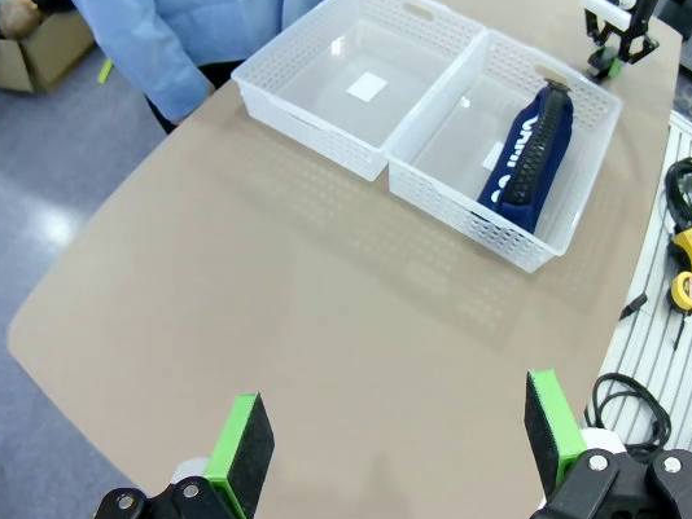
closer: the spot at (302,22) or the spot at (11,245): the spot at (302,22)
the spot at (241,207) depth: 21in
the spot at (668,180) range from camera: 29in
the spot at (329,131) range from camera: 20in
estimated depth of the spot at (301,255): 20in
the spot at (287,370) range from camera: 18in
